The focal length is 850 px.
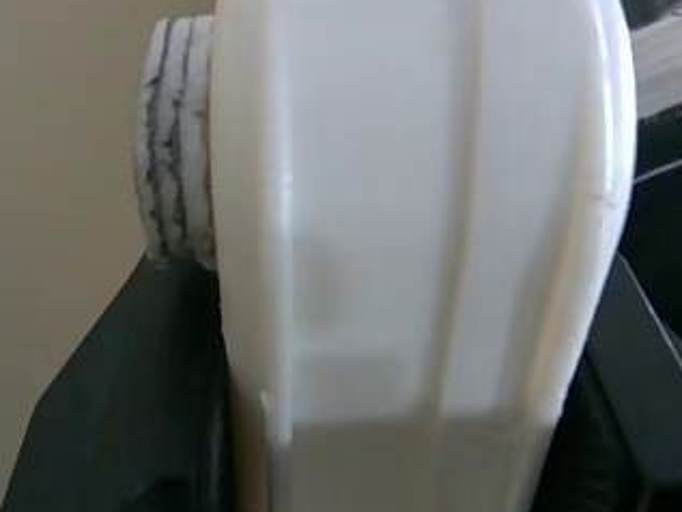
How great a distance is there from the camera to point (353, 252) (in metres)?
0.058

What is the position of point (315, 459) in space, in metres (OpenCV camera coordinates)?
(-0.002, 0.015, 0.066)

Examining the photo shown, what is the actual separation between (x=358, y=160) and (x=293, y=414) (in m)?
0.020

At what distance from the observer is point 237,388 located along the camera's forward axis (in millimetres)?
66

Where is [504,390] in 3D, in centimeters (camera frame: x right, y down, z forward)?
(1.2, 1.0, 6.3)

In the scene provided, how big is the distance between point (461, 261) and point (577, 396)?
0.016 m

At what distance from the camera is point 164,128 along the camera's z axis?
0.219 ft

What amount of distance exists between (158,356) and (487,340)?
0.025 m

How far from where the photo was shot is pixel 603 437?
2.48 inches

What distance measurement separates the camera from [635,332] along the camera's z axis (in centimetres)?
7.1

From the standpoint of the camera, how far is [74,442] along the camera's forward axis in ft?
0.207

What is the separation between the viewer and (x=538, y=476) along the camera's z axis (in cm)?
7.4

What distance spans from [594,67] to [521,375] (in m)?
0.022

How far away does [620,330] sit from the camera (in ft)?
0.233

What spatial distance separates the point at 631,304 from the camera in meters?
0.073

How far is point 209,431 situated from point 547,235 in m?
0.028

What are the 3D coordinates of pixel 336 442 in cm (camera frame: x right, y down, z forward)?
(0.0, 1.4, 6.5)
